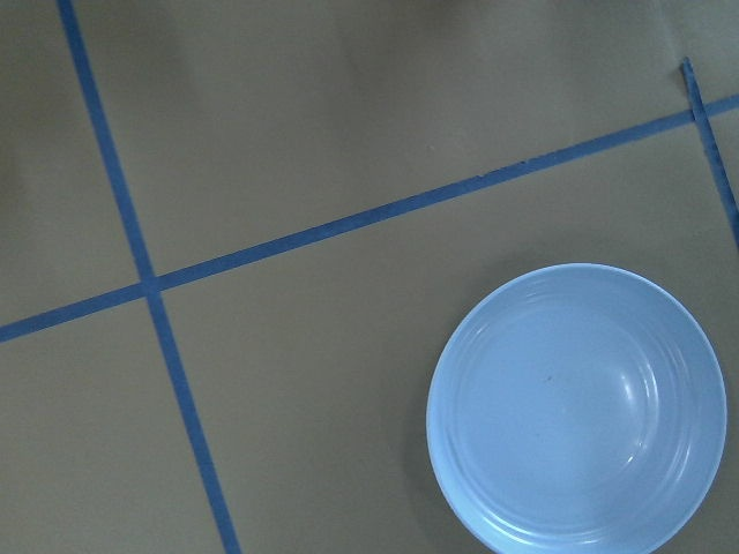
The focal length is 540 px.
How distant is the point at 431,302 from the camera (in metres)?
0.37

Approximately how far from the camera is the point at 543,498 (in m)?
0.37

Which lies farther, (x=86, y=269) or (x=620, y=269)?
(x=620, y=269)

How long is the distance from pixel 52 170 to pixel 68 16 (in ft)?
0.33

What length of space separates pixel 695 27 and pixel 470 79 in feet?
0.56

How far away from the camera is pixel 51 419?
34.7 cm

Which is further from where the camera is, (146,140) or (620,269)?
(620,269)

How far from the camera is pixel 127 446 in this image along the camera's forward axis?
35.0cm

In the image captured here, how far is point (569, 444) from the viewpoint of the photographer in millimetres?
371

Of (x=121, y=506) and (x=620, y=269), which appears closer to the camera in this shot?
(x=121, y=506)

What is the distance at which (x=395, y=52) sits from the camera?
36.6 cm

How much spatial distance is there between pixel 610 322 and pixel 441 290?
11.8cm

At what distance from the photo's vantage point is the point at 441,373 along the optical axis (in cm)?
35.0

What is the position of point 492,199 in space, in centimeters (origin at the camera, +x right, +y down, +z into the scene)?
(8.4, -5.6, 37.1)

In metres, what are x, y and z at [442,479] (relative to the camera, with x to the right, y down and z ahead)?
(0.047, 0.128, 0.345)

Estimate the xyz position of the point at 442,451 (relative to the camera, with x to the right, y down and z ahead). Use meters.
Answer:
(0.048, 0.112, 0.351)

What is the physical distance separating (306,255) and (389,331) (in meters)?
0.08

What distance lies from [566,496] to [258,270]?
0.854ft

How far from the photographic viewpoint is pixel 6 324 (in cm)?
34.5

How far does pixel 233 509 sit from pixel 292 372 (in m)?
0.10

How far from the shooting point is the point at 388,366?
36.5cm
